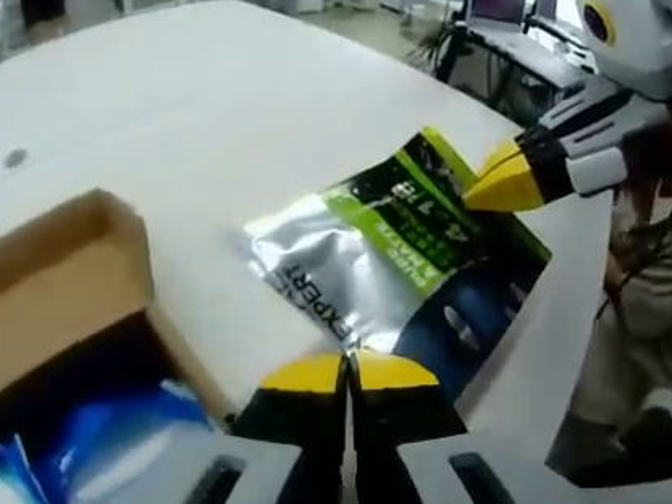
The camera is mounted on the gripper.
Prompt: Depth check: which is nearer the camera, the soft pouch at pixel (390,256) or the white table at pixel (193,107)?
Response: the soft pouch

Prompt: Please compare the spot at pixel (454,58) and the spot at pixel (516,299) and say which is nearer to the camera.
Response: the spot at pixel (516,299)

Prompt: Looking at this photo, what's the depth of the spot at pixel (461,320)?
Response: 14.8 cm

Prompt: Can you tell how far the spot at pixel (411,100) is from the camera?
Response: 49.7 cm

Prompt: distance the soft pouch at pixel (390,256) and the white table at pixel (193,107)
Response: 37.0 cm

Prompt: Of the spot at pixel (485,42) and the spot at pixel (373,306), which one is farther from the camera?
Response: the spot at pixel (485,42)

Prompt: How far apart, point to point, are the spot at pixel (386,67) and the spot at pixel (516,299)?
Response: 56.3 cm

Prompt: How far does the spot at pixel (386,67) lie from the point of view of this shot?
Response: 58.1 cm

